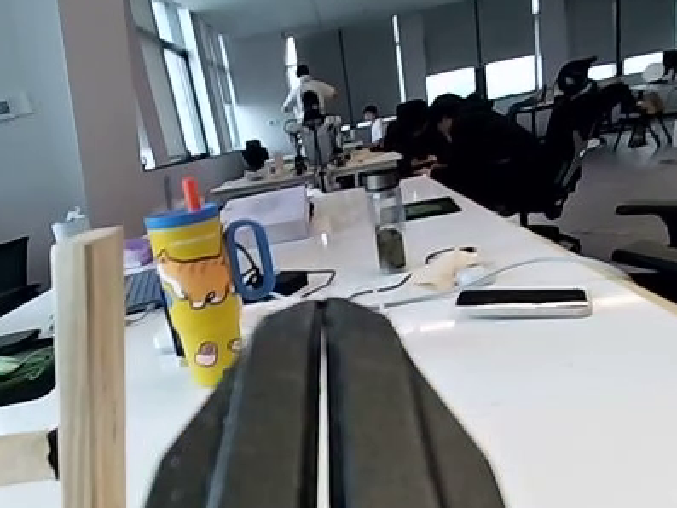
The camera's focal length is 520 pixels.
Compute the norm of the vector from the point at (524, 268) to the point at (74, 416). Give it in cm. Approximately 73.2 centimeters.
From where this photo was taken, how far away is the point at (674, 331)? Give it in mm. Close to 545 millimeters.
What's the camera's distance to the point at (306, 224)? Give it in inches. It's 55.5 inches away.
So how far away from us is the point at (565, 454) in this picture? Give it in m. It's 0.381 meters away.
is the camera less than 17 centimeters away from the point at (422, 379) Yes.
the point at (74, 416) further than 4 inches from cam Yes.
